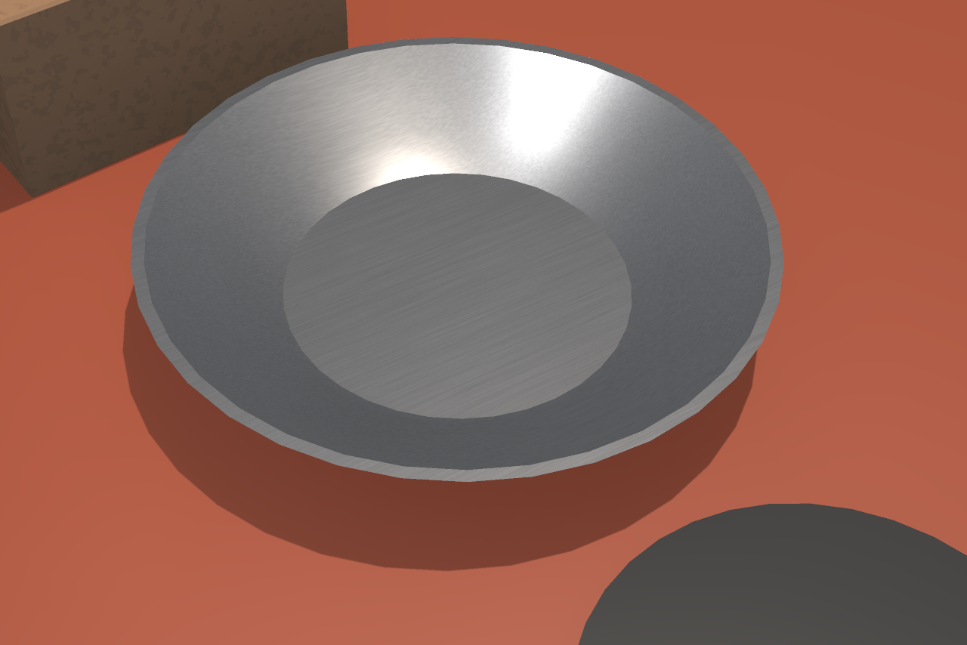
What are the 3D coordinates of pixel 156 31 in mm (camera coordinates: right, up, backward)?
(-83, 74, -380)

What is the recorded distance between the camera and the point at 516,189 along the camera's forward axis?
0.39m

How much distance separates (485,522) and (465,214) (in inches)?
3.70

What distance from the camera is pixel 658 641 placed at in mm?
294

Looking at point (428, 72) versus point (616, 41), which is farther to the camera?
point (616, 41)

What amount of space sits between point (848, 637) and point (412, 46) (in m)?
0.19

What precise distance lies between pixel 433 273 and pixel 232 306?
5.0 cm

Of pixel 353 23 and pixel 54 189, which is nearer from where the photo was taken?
pixel 54 189

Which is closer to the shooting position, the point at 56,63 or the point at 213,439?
the point at 213,439

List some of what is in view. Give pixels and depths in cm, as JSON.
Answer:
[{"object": "plate", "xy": [457, 259], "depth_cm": 36.9}]

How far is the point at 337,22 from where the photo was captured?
41.8 centimetres

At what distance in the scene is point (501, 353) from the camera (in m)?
0.35

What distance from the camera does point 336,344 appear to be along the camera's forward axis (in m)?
0.35

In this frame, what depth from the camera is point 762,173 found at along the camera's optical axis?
401mm

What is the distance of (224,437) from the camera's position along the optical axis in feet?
1.09

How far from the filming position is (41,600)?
0.991 feet

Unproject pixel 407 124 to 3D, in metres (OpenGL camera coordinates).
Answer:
(-0.020, 0.052, -0.394)

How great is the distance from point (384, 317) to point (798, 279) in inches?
4.10
